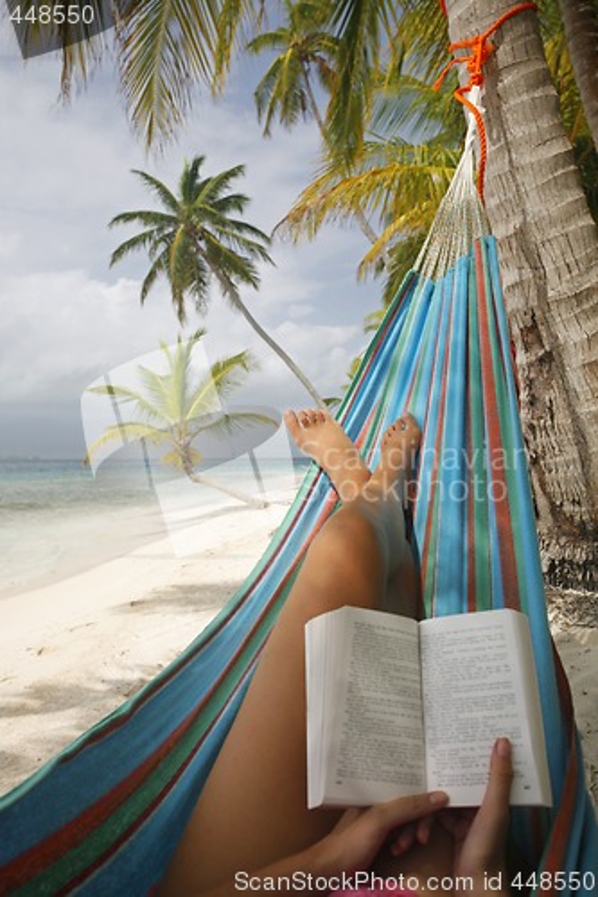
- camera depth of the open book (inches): 27.1
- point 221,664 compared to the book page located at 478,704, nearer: book page located at 478,704
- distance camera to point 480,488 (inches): 38.3
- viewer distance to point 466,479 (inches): 39.3
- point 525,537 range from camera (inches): 34.8
